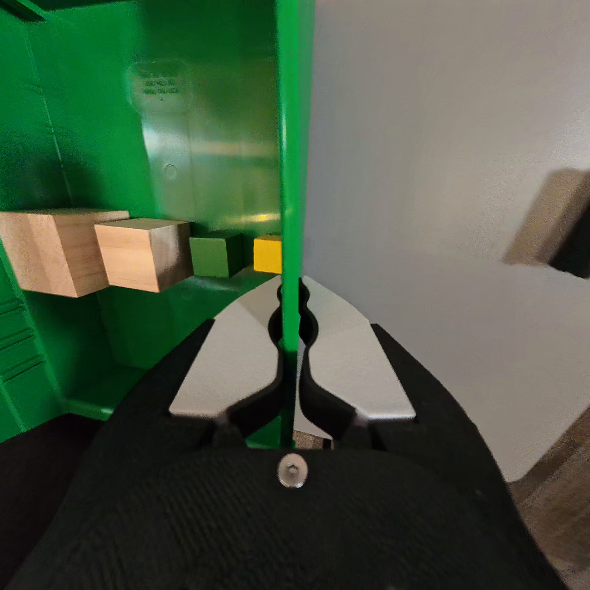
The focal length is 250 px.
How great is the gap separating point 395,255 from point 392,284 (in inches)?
0.91

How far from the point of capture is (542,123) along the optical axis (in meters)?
0.137

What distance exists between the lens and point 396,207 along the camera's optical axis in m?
0.171

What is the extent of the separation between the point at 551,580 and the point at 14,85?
11.69 inches

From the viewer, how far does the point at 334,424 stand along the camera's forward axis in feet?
0.234

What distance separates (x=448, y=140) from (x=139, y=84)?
0.189 meters

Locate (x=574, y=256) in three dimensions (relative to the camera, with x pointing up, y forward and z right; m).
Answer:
(0.023, 0.150, 0.164)

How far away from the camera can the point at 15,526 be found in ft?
0.967

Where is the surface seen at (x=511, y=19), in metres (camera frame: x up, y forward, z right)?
(0.134, 0.123, 0.105)

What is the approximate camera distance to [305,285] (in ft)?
0.385

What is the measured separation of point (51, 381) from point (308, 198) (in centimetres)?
24.2

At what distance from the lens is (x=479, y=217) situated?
6.42 inches

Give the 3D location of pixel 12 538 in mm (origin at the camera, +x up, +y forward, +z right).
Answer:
(-276, 289, -320)

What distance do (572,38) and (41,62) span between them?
296mm

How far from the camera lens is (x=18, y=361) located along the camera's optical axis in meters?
0.178

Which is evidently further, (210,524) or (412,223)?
(412,223)

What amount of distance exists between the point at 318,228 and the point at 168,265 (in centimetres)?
10.6

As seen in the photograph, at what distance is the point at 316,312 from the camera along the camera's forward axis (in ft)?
0.332

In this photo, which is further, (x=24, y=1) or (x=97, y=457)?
(x=24, y=1)

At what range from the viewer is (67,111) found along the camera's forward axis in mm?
168

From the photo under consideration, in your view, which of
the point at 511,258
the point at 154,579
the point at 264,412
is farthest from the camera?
the point at 511,258

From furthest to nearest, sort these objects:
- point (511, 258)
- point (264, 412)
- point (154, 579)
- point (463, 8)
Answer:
1. point (511, 258)
2. point (463, 8)
3. point (264, 412)
4. point (154, 579)

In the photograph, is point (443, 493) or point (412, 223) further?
point (412, 223)
